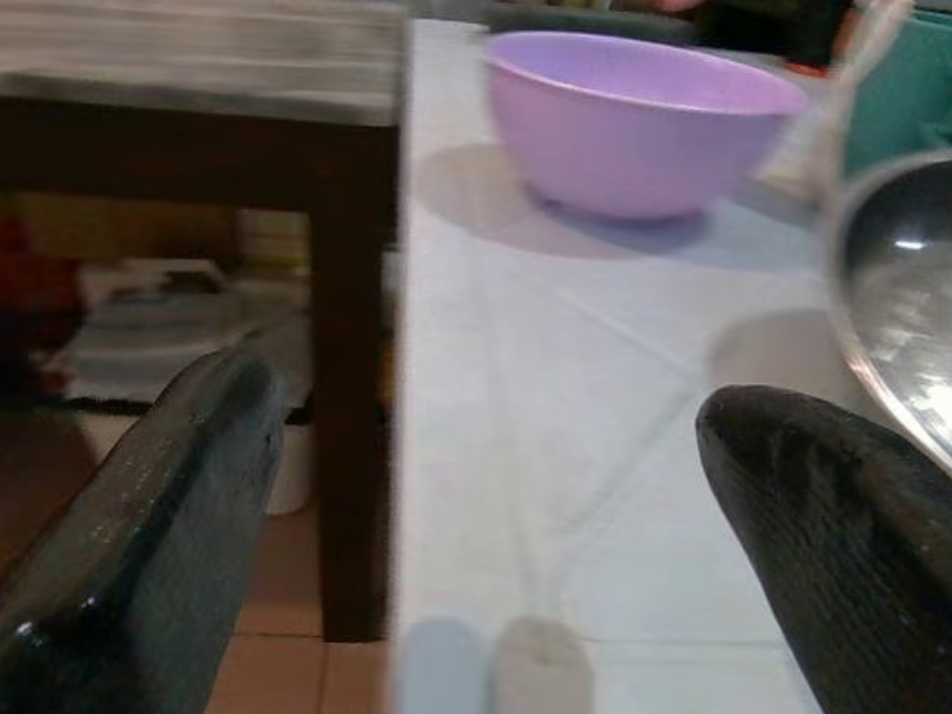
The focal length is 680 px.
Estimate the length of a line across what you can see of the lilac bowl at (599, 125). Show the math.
Actual size: about 11.5 cm
Opposite edges: (490, 109), (766, 151)
Size in pixels = sqrt((766 - 490)^2 + (151 - 109)^2) = 279 px
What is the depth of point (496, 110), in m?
0.298
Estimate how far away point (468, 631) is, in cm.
13.6
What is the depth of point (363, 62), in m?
0.499
